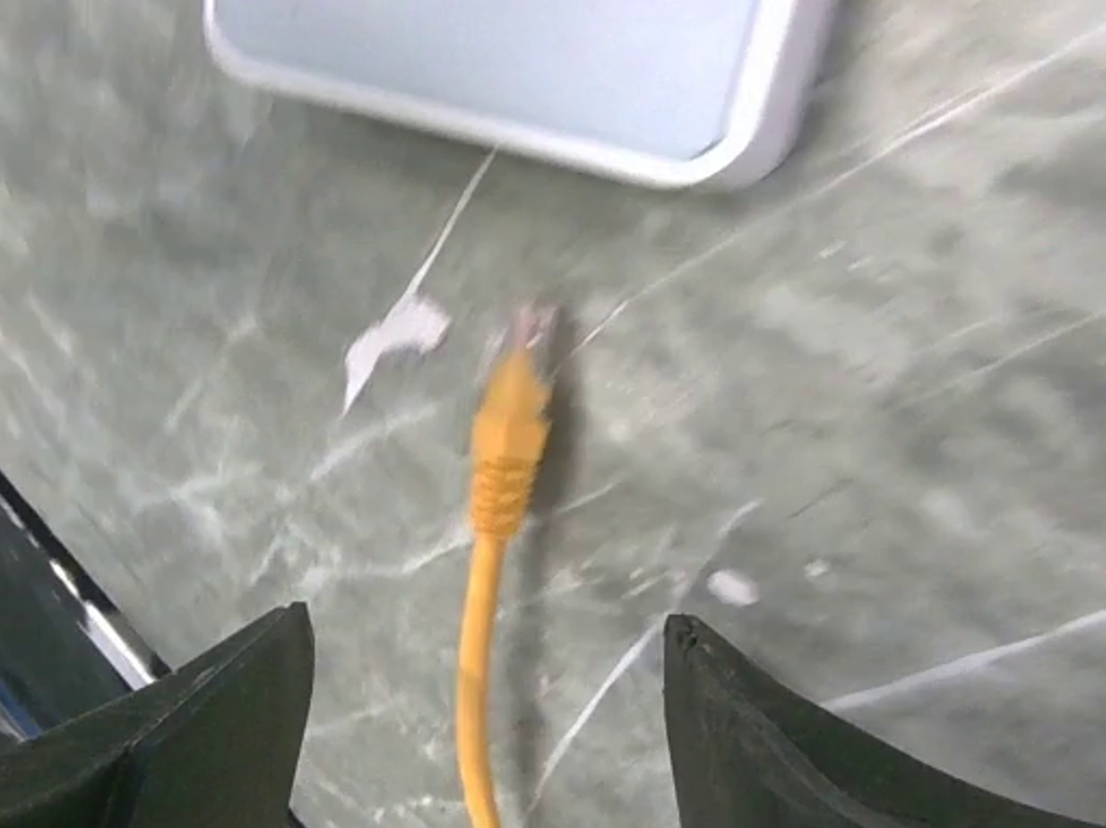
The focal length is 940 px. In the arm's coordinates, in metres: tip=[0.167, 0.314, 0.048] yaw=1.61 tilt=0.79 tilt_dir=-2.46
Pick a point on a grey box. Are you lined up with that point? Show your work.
Grey box: pixel (535, 65)
Spot straight below the gripper: (590, 565)
Gap right in the image ≈ 0.001 m
Gap up in the image ≈ 0.085 m
Image right, in the arm's axes = (cos(yaw), sin(yaw)) = (cos(1.61), sin(1.61)) = (-0.039, 0.999)
Image up, in the arm's axes = (-sin(yaw), cos(yaw)) = (-0.999, -0.039)
Move = gap right × image right + gap up × image up = 0.001 × (-0.039, 0.999) + 0.085 × (-0.999, -0.039) = (-0.085, -0.002) m
New position = tip + move = (0.167, 0.314) + (-0.085, -0.002) = (0.082, 0.312) m
Distance to move = √((-0.085)² + (-0.002)²) = 0.085 m
Lined up (within 0.02 m)? 0.085 ≥ 0.02, so no
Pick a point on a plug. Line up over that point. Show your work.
Plug: pixel (509, 443)
Spot straight below the gripper: (590, 565)
Gap right in the image ≈ -0.010 m
Gap up in the image ≈ 0.025 m
Image right, in the arm's axes = (cos(yaw), sin(yaw)) = (cos(1.61), sin(1.61)) = (-0.039, 0.999)
Image up, in the arm's axes = (-sin(yaw), cos(yaw)) = (-0.999, -0.039)
Move = gap right × image right + gap up × image up = -0.010 × (-0.039, 0.999) + 0.025 × (-0.999, -0.039) = (-0.025, -0.011) m
New position = tip + move = (0.167, 0.314) + (-0.025, -0.011) = (0.142, 0.303) m
Distance to move = √((-0.025)² + (-0.011)²) = 0.027 m
Lined up already (within 0.02 m)? 0.027 ≥ 0.02, so no
